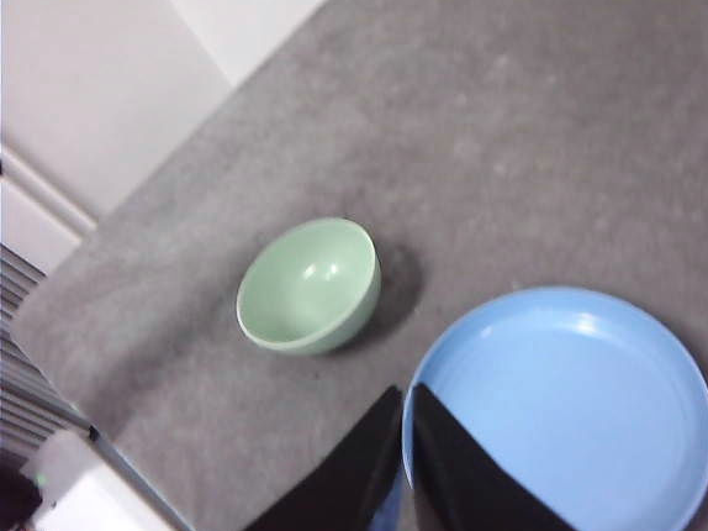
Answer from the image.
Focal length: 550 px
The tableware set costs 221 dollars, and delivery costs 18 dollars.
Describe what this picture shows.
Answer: An empty pale green bowl and an empty blue plate sit on a mottled grey surface, with dark gripper fingers at the bottom edge.
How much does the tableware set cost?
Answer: 221 dollars
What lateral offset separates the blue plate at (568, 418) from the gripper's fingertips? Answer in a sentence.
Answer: I need to move sideways to line up with the blue plate at (568, 418), and the move is 11.1 centimetres to the right.
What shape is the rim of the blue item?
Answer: The rim of the blue item is round.
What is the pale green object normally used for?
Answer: Holding food
